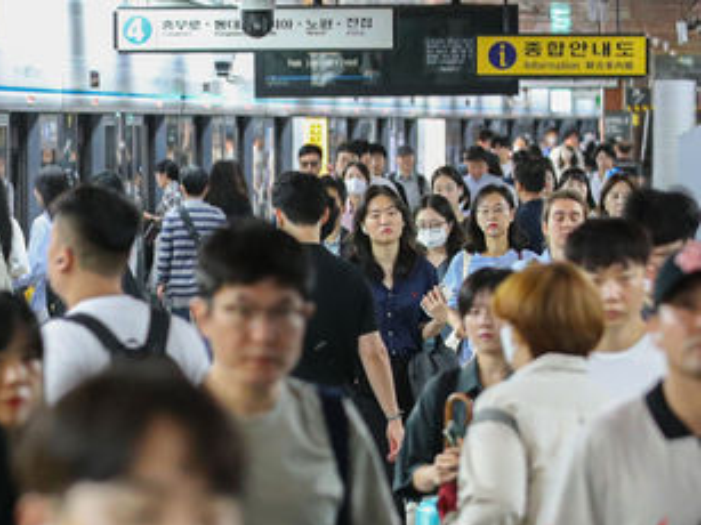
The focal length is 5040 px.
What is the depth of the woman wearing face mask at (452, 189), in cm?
3371.9
